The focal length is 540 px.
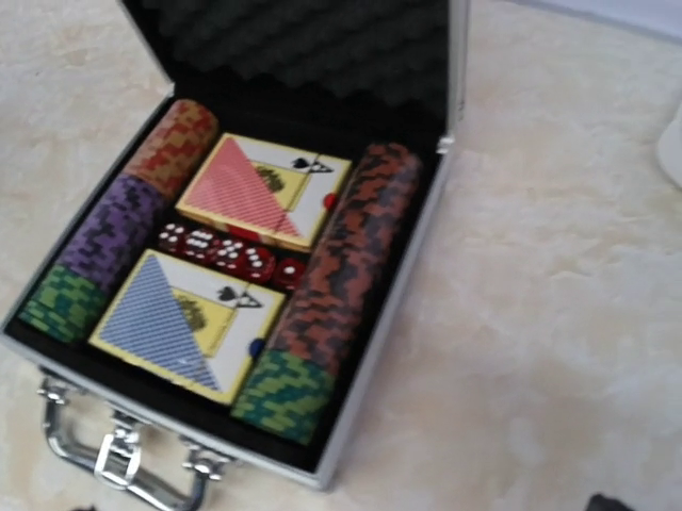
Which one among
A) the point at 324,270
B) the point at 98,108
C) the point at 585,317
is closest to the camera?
the point at 324,270

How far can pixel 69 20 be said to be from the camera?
50.7cm

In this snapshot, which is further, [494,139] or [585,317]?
[494,139]

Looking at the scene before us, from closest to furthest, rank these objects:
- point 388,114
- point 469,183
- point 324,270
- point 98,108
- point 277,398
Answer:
point 277,398 < point 324,270 < point 388,114 < point 469,183 < point 98,108

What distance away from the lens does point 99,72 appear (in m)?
0.449

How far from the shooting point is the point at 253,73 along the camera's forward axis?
34.5 cm

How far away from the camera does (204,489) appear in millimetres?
237

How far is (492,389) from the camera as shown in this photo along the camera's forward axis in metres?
0.273

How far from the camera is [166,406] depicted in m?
0.250

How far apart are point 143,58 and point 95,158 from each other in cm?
12.0

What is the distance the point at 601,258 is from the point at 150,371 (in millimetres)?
264

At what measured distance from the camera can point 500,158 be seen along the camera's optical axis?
13.95 inches

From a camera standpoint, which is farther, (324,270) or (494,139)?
(494,139)

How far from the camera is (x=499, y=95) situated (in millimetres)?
386

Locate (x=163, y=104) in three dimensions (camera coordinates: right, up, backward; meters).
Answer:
(-0.121, 0.106, -0.364)

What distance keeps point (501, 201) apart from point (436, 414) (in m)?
0.144

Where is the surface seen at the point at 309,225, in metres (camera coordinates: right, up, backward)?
(-0.015, 0.017, -0.306)

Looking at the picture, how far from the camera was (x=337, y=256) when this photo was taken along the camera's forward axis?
0.271 meters

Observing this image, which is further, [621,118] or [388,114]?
[621,118]

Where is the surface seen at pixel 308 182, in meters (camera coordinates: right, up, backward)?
(-0.016, 0.044, -0.322)

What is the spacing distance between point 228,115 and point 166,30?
0.224 ft

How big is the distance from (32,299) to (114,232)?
6.0cm

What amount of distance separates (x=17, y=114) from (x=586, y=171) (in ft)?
1.521
